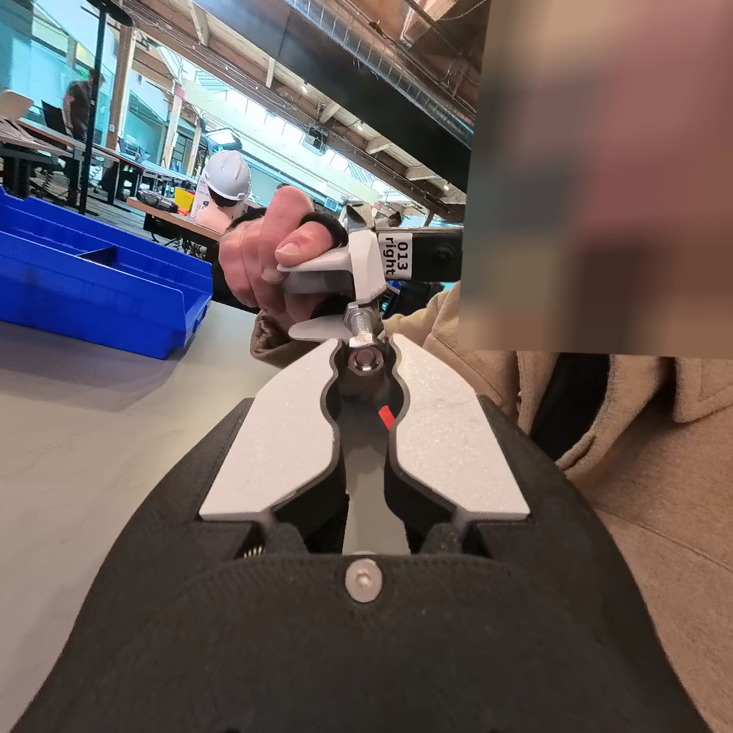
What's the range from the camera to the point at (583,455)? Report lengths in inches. 9.2
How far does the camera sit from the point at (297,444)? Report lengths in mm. 77
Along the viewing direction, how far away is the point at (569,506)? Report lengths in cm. 6.4
